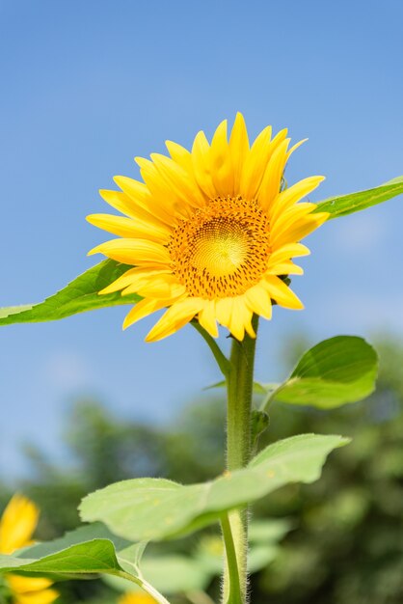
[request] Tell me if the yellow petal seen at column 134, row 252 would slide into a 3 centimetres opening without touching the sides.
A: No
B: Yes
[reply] B
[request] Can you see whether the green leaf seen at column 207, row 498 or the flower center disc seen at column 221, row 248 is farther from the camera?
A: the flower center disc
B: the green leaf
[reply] A
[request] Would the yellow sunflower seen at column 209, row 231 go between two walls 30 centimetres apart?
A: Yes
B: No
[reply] A
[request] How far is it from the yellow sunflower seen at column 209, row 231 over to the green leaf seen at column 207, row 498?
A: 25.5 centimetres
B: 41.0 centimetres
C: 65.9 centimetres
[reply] A
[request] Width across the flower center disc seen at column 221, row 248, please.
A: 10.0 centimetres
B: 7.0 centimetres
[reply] B
